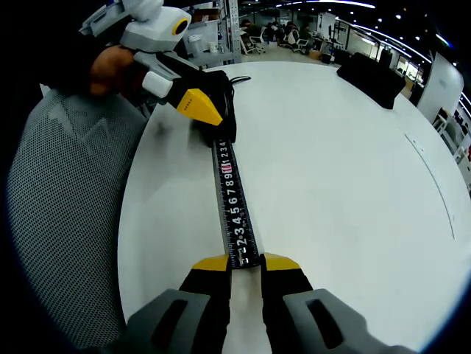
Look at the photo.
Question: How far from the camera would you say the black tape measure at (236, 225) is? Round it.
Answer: Around 0.13 metres.

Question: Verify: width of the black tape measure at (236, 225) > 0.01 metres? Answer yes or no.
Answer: Yes

